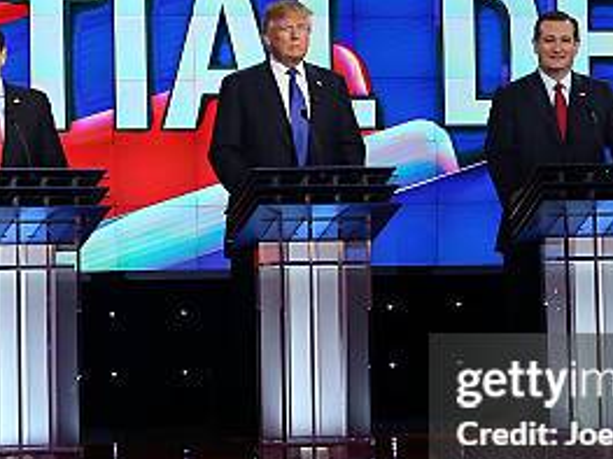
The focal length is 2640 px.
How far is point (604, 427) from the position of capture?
9548 millimetres

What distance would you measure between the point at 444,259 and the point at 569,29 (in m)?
1.76

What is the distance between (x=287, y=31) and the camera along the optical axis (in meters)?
10.6

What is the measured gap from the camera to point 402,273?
12.3m

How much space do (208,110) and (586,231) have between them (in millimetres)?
3000

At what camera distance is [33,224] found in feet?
30.6

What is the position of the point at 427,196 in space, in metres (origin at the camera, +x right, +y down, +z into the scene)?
(0.56, -0.15, 12.21)

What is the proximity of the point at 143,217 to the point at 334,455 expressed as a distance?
270 centimetres

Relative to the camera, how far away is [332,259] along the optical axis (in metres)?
9.64

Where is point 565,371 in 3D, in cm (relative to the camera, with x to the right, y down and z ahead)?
(92, 51, 942)

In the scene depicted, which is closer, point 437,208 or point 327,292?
point 327,292

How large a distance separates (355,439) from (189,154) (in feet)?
9.03

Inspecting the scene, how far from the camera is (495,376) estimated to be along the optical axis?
9422 millimetres

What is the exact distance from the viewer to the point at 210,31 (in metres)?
12.1

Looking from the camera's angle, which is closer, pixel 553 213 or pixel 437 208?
pixel 553 213

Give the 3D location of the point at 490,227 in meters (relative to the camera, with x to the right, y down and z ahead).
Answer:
(0.85, -0.01, 12.24)

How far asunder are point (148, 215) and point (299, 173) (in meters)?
2.60

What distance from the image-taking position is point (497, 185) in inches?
422

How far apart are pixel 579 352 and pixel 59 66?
3.51 meters

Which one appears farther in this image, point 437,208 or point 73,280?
point 437,208

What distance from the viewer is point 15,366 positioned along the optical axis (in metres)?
9.34
